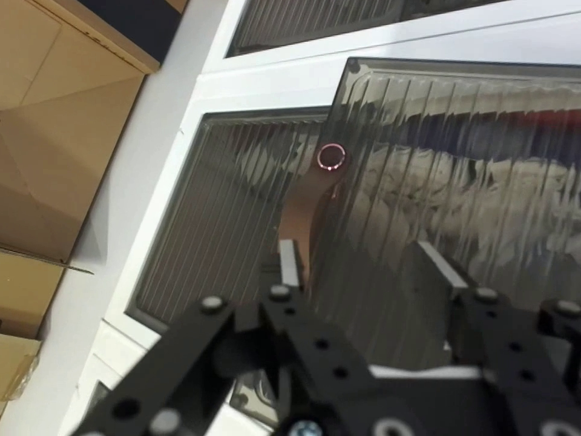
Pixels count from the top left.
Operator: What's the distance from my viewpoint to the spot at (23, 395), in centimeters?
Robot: 99.2cm.
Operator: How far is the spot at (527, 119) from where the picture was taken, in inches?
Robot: 8.9in.
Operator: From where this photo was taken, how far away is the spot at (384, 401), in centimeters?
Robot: 7.9cm.
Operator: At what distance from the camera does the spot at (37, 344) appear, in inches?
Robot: 39.6in.
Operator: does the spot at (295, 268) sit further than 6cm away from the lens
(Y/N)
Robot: Y.
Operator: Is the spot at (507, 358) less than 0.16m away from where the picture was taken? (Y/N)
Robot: Y.
